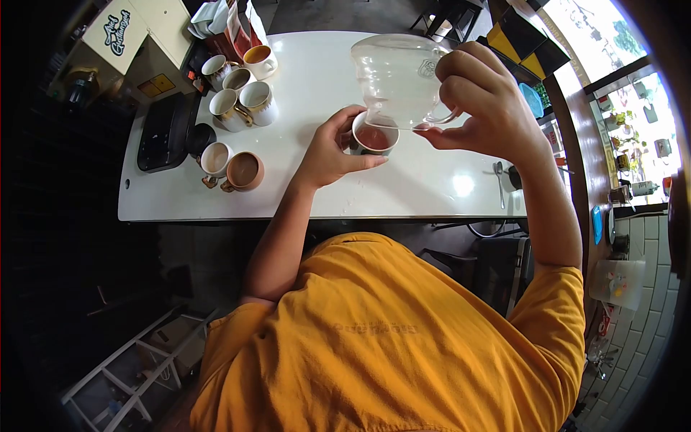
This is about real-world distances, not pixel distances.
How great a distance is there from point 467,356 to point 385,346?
7.9 cm

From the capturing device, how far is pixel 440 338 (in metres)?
0.179

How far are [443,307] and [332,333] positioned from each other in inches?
5.20

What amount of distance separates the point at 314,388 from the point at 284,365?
33mm

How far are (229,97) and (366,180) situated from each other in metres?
0.390

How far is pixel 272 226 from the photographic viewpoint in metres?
0.324

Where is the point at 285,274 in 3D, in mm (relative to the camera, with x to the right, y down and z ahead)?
(-104, 86, 347)

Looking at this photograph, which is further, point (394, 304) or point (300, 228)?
point (300, 228)

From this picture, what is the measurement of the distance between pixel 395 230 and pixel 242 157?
110.3 centimetres

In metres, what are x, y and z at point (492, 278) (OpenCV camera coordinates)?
(0.690, 0.267, 0.873)

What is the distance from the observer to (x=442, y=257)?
1305 mm

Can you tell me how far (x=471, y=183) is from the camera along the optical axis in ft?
1.749

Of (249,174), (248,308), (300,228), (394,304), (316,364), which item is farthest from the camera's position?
(249,174)

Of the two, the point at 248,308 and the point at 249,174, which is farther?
the point at 249,174

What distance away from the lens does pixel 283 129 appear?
0.612 m

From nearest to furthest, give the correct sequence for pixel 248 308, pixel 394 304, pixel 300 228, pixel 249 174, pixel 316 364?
pixel 316 364 → pixel 394 304 → pixel 248 308 → pixel 300 228 → pixel 249 174

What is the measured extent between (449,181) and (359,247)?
0.323 m

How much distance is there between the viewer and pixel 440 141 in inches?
7.48

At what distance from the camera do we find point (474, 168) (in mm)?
530

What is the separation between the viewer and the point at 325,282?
0.948 feet

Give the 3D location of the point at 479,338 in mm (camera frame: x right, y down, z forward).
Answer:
(135, 119, 176)

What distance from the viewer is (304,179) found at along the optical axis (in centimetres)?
30.2

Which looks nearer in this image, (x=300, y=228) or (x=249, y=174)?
(x=300, y=228)
